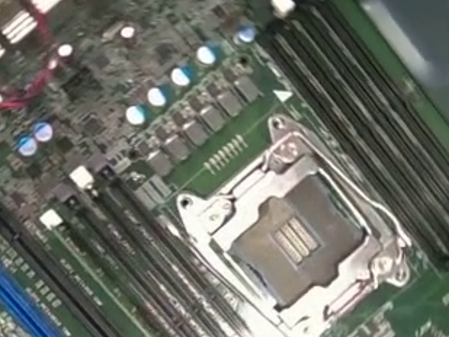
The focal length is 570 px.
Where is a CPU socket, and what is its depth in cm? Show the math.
Location: (295, 237)
Edge pixels: (238, 290), (354, 178)
Size in the image = √((354 − 238)² + (290 − 178)²) = 161 px
Actual size ≈ 7.4 cm
Depth = focal length × actual size ÷ size in the image = 570 × 7.4 ÷ 161 = 26.2 cm
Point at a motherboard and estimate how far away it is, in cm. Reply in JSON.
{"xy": [231, 201], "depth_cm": 26.1}
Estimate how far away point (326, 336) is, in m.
0.272
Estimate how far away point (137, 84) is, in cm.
25.8
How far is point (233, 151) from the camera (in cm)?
26.3
